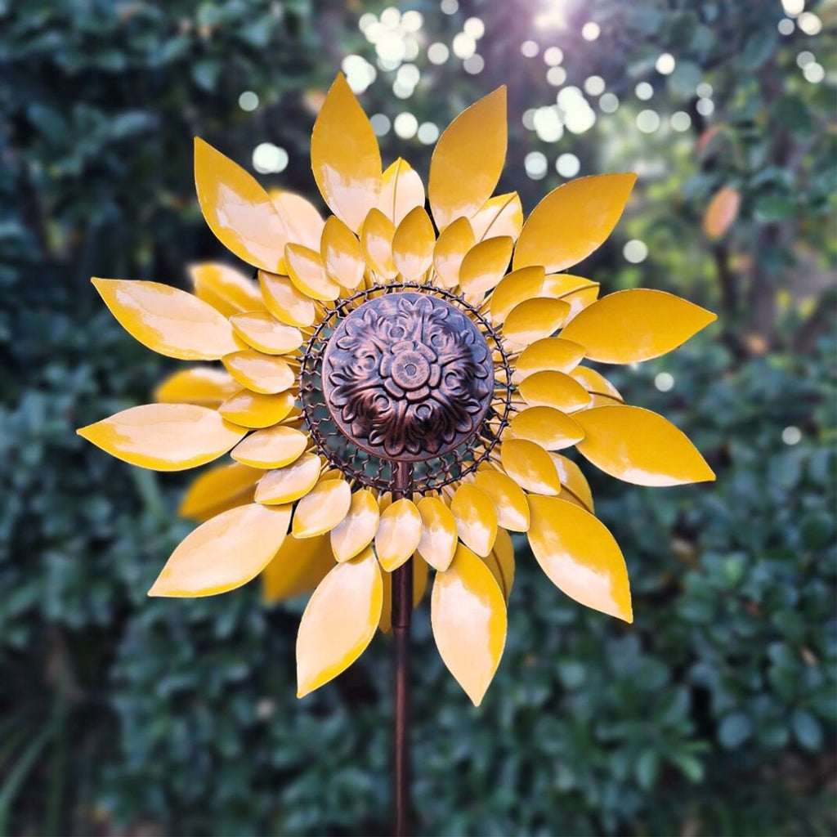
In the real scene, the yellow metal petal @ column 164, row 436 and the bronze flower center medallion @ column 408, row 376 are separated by 20 cm, point to point.
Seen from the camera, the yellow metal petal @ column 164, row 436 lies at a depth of 88 cm.
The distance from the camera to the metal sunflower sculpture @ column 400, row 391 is 85 cm.
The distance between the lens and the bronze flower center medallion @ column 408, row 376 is 85 cm.
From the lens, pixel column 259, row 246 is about 92 cm away.
